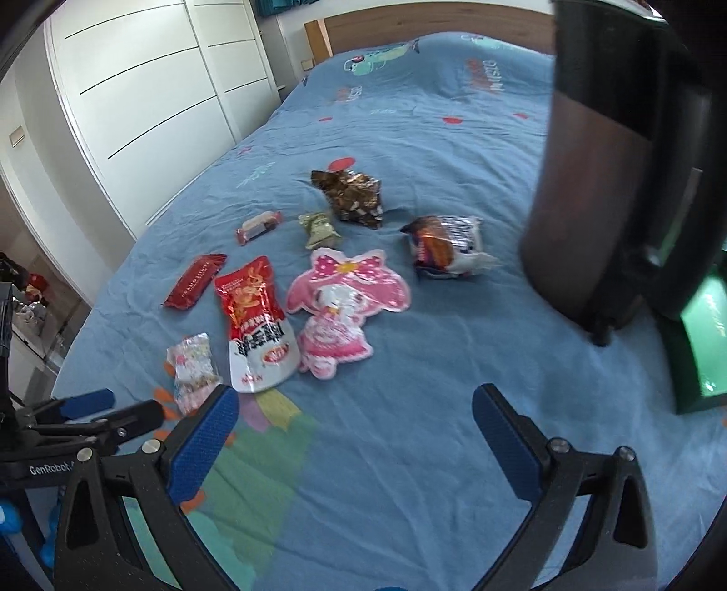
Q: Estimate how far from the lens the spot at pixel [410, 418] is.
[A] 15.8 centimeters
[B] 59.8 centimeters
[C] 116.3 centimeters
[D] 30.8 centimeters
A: A
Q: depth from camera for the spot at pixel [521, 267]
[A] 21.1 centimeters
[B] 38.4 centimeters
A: A
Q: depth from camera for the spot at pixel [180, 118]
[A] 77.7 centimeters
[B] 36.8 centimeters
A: A
